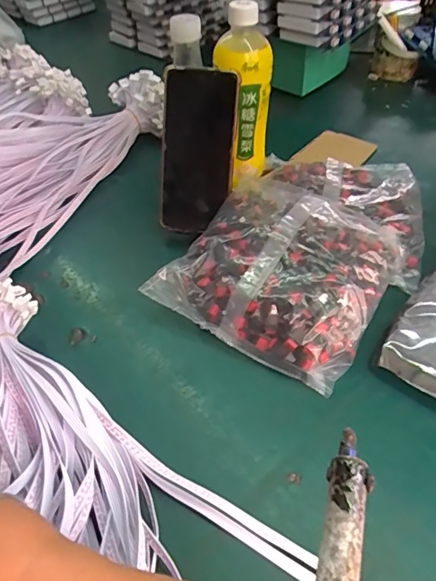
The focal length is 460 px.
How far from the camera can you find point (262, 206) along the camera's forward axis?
0.455 meters

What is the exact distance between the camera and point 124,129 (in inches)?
24.99

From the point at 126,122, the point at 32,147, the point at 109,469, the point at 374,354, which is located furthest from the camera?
the point at 126,122

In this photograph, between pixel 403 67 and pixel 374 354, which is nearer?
pixel 374 354

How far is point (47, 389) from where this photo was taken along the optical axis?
0.341 m

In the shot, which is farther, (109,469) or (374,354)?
(374,354)

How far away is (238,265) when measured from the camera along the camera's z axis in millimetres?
412

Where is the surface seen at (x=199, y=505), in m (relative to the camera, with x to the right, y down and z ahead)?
(-0.013, 0.148, 0.319)

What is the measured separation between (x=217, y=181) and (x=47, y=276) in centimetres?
20.3

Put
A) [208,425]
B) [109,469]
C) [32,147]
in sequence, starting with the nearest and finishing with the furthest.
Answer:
[109,469] < [208,425] < [32,147]

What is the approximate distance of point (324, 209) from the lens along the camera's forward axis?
1.439 feet

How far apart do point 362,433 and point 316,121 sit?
20.05 inches

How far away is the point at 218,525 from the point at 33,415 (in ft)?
0.498

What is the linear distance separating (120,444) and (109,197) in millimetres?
379

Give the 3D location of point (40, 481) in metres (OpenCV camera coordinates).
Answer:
(-0.112, 0.121, 0.292)

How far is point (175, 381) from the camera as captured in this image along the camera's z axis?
0.396 m

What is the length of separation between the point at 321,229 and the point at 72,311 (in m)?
0.248

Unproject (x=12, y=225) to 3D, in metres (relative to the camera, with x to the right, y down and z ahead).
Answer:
(-0.225, -0.071, 0.505)

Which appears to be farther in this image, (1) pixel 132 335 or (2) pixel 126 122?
(2) pixel 126 122

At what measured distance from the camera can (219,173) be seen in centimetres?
47.9

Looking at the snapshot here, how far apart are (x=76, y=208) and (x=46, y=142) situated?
0.091m

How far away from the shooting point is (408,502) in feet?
1.066

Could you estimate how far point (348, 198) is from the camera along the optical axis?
507 millimetres
